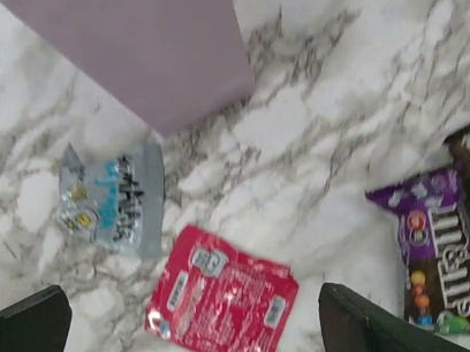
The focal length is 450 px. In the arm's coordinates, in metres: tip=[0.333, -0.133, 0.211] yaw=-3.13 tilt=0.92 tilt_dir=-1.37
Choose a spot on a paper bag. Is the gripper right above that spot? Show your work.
Paper bag: pixel (144, 37)
Spot straight below the gripper: (266, 269)
Offset right in the image ≈ -0.042 m
Offset up in the image ≈ 0.117 m
Image right, in the arm's axes = (cos(yaw), sin(yaw)) = (cos(-3.13), sin(-3.13)) = (-1.000, -0.012)
Image up, in the arm's axes = (-sin(yaw), cos(yaw)) = (0.012, -1.000)
Move = offset right × image right + offset up × image up = -0.042 × (-1.000, -0.012) + 0.117 × (0.012, -1.000) = (0.043, -0.116) m
Target = tip + move = (0.333, -0.133) + (0.043, -0.116) = (0.376, -0.249) m
Length of the move = √(0.043² + (-0.116)²) = 0.124 m
Lined up (within 0.02 m)? 0.124 ≥ 0.02, so no
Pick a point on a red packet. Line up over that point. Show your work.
Red packet: pixel (222, 313)
Spot straight below the gripper: (266, 269)
Offset right in the image ≈ -0.032 m
Offset up in the image ≈ -0.033 m
Image right, in the arm's axes = (cos(yaw), sin(yaw)) = (cos(-3.13), sin(-3.13)) = (-1.000, -0.012)
Image up, in the arm's axes = (-sin(yaw), cos(yaw)) = (0.012, -1.000)
Move = offset right × image right + offset up × image up = -0.032 × (-1.000, -0.012) + (-0.033) × (0.012, -1.000) = (0.032, 0.033) m
Target = tip + move = (0.333, -0.133) + (0.032, 0.033) = (0.365, -0.100) m
Length of the move = √(0.032² + 0.033²) = 0.046 m
Lined up before moving (within 0.02 m)? 0.046 ≥ 0.02, so no
